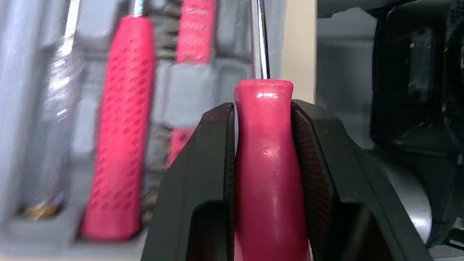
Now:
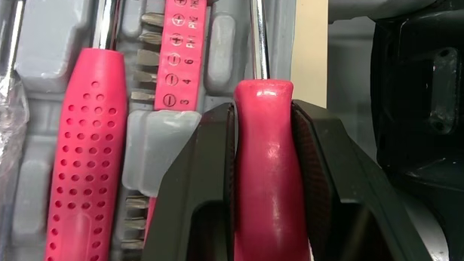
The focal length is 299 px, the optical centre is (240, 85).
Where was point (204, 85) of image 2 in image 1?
[214, 47]
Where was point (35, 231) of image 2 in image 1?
[88, 153]
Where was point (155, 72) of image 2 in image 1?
[177, 35]
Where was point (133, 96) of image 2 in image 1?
[160, 54]
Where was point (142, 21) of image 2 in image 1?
out of view
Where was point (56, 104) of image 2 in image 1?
[103, 58]
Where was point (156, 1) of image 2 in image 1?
out of view
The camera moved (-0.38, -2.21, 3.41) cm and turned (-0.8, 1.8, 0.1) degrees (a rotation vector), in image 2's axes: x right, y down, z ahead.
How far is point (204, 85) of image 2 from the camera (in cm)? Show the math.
Same point in image 1: (214, 47)
Lens distortion: small
Corrected for the turn = (214, 47) rotated by (0.8, -1.8, -0.1) degrees = (204, 43)
Parallax in y = 43 - 85 = -42 px
Pixels from centre = 43 - 85 = -42 px
Depth = (focal length * move down - pixels from centre * move ahead) / parallax = (299 * (-2.21) - (-42) * 3.41) / (-42) = (-660.79 - (-143.22)) / (-42) = -517.57 / (-42) = 12.3 cm
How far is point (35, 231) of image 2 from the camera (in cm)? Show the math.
Same point in image 1: (88, 153)
Lens distortion: small
Corrected for the turn = (88, 153) rotated by (0.8, -1.8, -0.1) degrees = (77, 150)
Parallax in y = 150 - 231 = -81 px
Pixels from centre = 150 - 85 = 65 px
Depth = (focal length * move down - pixels from centre * move ahead) / parallax = (299 * (-2.21) - 65 * 3.41) / (-81) = (-660.79 - 221.65) / (-81) = -882.44 / (-81) = 10.9 cm
